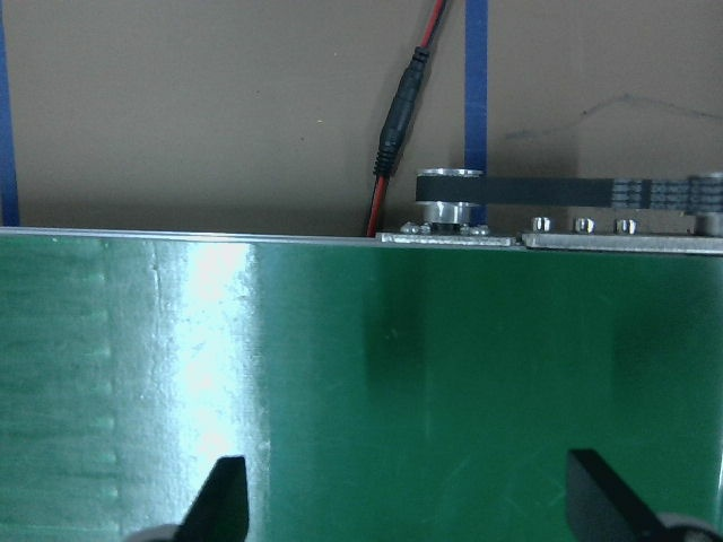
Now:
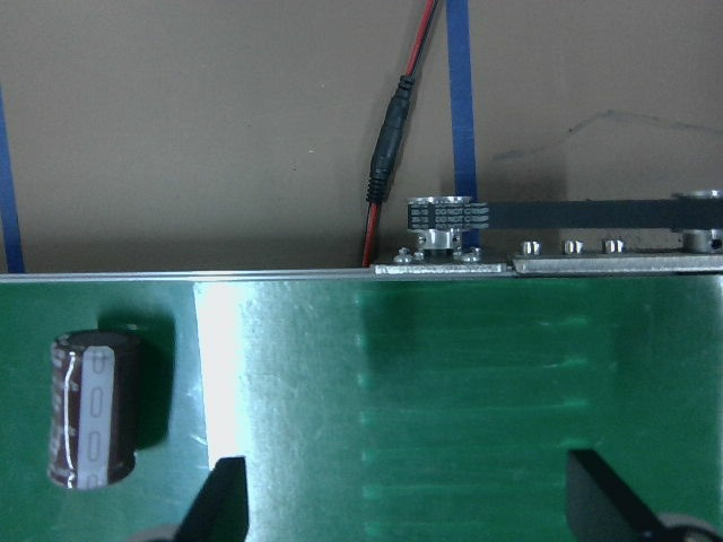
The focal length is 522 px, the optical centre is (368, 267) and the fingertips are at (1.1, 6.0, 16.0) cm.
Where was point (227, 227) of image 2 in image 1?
[230, 194]
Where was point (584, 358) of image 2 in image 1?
[590, 344]
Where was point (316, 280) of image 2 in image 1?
[322, 246]
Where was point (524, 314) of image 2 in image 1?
[532, 293]
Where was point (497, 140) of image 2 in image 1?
[510, 119]
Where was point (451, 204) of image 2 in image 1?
[461, 177]
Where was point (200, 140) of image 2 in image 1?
[207, 104]
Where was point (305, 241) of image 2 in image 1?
[309, 212]
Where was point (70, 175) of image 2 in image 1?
[71, 133]
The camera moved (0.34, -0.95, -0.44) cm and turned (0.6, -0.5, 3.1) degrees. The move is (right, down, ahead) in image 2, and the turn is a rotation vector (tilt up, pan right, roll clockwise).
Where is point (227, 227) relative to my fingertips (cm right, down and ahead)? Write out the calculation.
Same point in image 1: (230, 194)
Lens distortion: small
Corrected for the turn = (230, 194) rotated by (-0.6, 0.5, -3.1) degrees = (231, 207)
Disparity in y = 207 - 227 = -20 px
Pixels from centre = 207 - 267 = -60 px
Depth = (focal length * move down - pixels from centre * move ahead) / disparity = (522 * (-0.95) - (-60) * (-0.44)) / (-20) = (-495.9 - 26.4) / (-20) = -522.3 / (-20) = 26.1 cm
Right of the camera = (x - centre x) * depth / focal length = (227 - 368) * 26.1 / 522 = -7.1 cm
Down from the camera = (y - centre y) * depth / focal length = (227 - 267) * 26.1 / 522 = -2.0 cm
From the fingertips = (right, down, depth) - fingertips = (-7.1, -2.0, 26.1) - (1.1, 6.0, 16.0) = (-8.2, -8.0, 10.1) cm
Between the fingers? no
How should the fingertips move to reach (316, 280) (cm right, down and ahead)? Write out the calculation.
Same point in image 1: (322, 246)
Lens distortion: small
Corrected for the turn = (322, 246) rotated by (-0.6, 0.5, -3.1) degrees = (326, 254)
Disparity in y = 254 - 280 = -26 px
Pixels from centre = 254 - 267 = -13 px
Depth = (focal length * move down - pixels from centre * move ahead) / disparity = (522 * (-0.95) - (-13) * (-0.44)) / (-26) = (-495.9 - 5.72) / (-26) = -501.62 / (-26) = 19.3 cm
Right of the camera = (x - centre x) * depth / focal length = (316 - 368) * 19.3 / 522 = -1.9 cm
Down from the camera = (y - centre y) * depth / focal length = (280 - 267) * 19.3 / 522 = 0.5 cm
From the fingertips = (right, down, depth) - fingertips = (-1.9, 0.5, 19.3) - (1.1, 6.0, 16.0) = (-3.0, -5.5, 3.3) cm
Between the fingers? no
